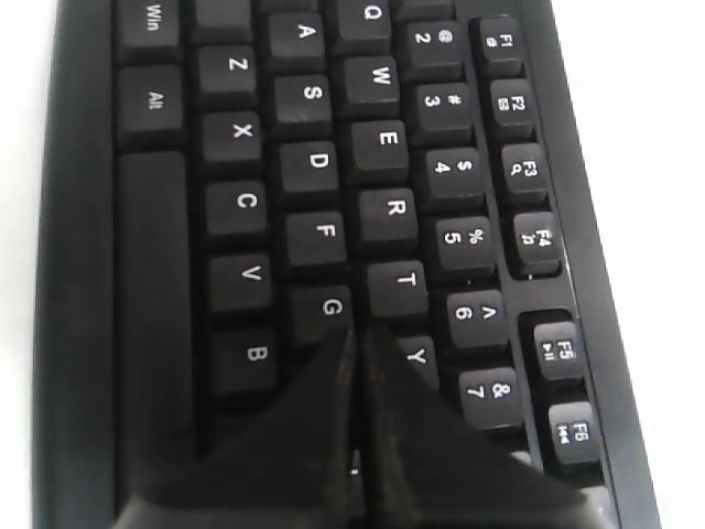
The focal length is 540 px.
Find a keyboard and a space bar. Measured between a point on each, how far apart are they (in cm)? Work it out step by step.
Keyboard: pixel (275, 173), depth ≈ 13.9 cm
Space bar: pixel (155, 418), depth ≈ 12.3 cm
Gap across the image ≈ 6.2 cm
Depth gap = 13.9 - 12.3 = 1.6 cm
Distance = sqrt(gap across the image^2 + depth gap^2) = sqrt(6.2^2 + 1.6^2) = 6.4 cm
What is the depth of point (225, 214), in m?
0.134
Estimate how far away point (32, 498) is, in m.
0.126
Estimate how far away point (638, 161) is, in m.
0.174
